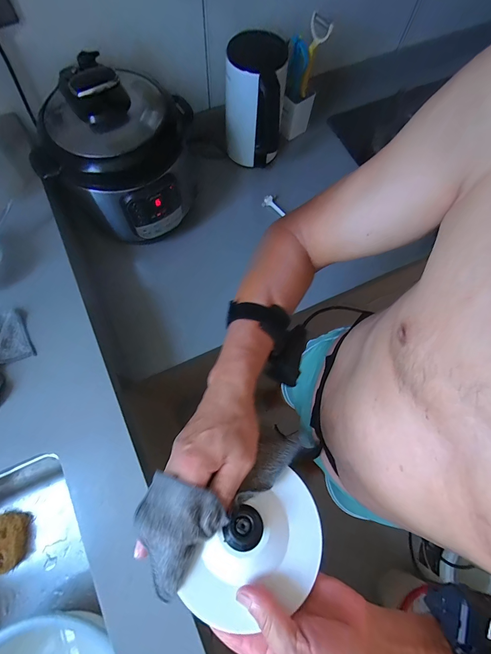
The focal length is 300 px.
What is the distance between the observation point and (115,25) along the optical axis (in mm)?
689

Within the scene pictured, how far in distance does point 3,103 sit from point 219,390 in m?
0.743

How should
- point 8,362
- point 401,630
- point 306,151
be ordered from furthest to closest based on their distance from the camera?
point 306,151, point 8,362, point 401,630

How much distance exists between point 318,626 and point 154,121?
0.833 meters

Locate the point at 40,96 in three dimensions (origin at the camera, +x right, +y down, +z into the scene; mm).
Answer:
(-443, -489, 674)

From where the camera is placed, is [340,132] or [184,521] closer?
[184,521]

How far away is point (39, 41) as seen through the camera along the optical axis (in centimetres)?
62.5

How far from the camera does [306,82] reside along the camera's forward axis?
2.886 feet

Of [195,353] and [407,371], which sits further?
[195,353]

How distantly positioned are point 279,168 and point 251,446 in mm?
816

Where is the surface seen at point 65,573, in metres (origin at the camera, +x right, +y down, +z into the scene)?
(-0.364, 0.501, 0.560)

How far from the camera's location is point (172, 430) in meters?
0.670

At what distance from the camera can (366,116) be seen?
2.939 feet

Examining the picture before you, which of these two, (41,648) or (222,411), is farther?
(41,648)

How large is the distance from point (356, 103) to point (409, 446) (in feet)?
3.895

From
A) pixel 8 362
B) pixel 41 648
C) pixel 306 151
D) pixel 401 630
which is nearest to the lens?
pixel 401 630

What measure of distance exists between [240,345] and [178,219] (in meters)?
0.485

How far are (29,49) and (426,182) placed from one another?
0.802 metres

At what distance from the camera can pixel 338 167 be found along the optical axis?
904 mm

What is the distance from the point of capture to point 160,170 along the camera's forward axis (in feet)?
2.358

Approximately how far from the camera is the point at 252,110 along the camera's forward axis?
76.6 centimetres

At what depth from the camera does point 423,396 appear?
0.234m

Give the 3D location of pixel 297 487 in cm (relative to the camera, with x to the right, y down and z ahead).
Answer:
(5.2, 16.5, 29.5)
